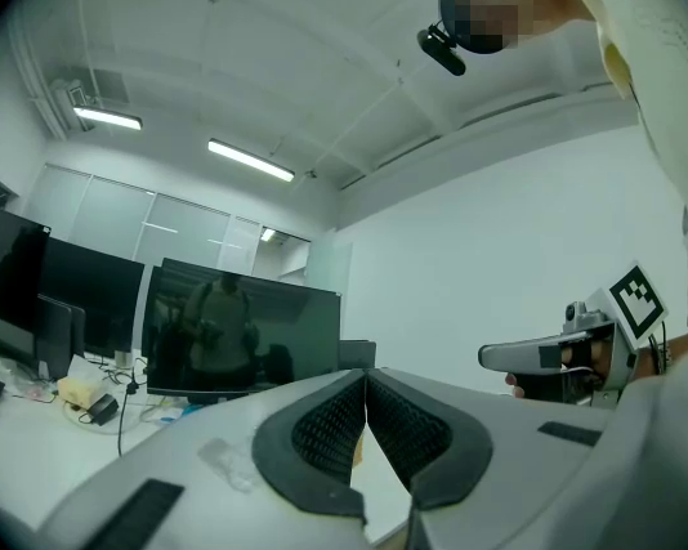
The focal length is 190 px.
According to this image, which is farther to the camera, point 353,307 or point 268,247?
point 268,247

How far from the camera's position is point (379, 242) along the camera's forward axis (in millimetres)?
2396

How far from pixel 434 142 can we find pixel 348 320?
2.608m

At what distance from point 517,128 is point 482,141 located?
1.356 ft

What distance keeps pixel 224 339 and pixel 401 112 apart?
2927 mm

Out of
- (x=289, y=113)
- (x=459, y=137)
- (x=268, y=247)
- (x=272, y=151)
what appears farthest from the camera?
(x=268, y=247)

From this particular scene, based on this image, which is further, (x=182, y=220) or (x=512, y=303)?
(x=182, y=220)

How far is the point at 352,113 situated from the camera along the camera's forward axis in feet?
6.818

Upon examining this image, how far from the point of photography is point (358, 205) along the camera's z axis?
3.162 m

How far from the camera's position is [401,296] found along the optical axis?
6.305ft

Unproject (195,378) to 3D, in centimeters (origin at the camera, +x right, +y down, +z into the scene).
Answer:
(-40.1, 27.3, 41.9)

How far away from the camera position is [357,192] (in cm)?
330.7

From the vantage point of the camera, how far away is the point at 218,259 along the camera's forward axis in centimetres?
254.2

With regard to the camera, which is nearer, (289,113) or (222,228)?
(289,113)

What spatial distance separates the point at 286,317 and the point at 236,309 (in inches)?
6.33

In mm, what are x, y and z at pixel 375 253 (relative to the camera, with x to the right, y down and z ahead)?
(396, -277, 2405)

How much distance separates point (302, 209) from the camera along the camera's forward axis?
3329 mm

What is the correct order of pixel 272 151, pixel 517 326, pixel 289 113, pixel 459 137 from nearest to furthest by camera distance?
1. pixel 517 326
2. pixel 459 137
3. pixel 289 113
4. pixel 272 151

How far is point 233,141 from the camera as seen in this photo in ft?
7.982

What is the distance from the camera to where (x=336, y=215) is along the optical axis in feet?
12.273

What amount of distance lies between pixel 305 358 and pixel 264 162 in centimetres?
247.4

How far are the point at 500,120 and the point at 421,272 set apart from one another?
195.7 cm

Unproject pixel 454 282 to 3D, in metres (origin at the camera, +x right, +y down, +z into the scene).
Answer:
(0.936, 0.067, 1.503)
